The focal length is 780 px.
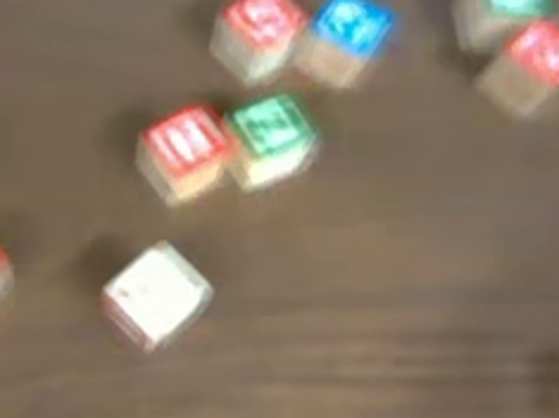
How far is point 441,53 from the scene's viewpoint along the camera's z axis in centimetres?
46.7

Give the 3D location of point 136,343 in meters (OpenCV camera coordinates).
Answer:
(-0.066, 0.063, 0.354)

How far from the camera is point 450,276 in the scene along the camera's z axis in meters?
0.41

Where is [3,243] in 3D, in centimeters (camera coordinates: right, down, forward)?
(-13.4, 1.6, 36.1)

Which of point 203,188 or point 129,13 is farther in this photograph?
point 129,13

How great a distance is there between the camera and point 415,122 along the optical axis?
1.455 ft

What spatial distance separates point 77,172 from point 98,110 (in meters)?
0.04

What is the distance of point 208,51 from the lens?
43.6cm

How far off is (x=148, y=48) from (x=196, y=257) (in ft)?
0.41

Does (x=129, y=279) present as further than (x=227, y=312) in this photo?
No

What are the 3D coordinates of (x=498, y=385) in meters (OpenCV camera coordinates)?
(0.099, 0.084, 0.387)

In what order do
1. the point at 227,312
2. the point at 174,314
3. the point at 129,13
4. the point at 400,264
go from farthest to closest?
the point at 129,13 → the point at 400,264 → the point at 227,312 → the point at 174,314

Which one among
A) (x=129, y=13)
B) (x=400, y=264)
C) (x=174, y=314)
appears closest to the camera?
(x=174, y=314)

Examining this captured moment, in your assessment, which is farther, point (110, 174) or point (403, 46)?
point (403, 46)

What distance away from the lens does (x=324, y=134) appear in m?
0.43

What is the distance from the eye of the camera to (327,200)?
1.348ft

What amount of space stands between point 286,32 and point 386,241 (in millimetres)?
117

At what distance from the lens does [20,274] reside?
356 mm

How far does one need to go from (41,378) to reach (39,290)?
1.71 inches

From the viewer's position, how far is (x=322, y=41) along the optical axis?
42.1cm

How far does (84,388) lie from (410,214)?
0.612 feet

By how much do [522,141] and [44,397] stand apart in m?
0.28

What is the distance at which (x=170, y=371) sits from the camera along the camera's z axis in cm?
35.3
